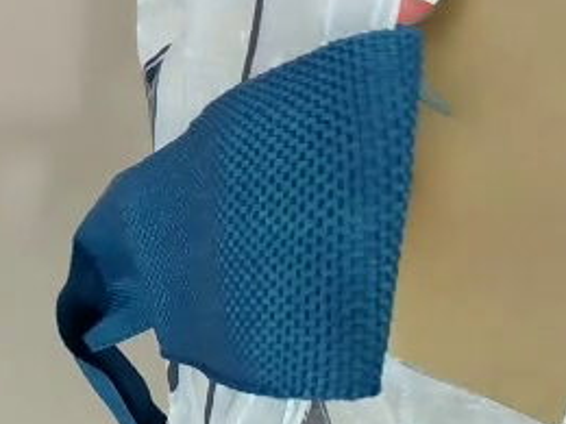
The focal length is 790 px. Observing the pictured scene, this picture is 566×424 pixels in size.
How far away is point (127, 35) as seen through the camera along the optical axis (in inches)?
13.63

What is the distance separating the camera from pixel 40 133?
34.4 cm

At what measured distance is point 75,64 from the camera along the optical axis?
0.344 meters

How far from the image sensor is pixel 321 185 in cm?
8.5

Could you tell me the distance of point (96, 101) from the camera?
34.8 cm

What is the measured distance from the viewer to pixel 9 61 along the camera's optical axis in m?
0.338

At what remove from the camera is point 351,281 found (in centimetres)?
8.5

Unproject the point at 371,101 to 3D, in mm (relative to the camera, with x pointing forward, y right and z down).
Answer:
(82, 9, -12)

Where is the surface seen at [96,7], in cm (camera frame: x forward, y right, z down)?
(34.2, -8.2, -9.3)

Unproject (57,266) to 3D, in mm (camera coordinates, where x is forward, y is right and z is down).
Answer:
(352, -103, 25)

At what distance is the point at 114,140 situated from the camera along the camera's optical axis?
13.78 inches

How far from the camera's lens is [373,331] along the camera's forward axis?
3.36 inches
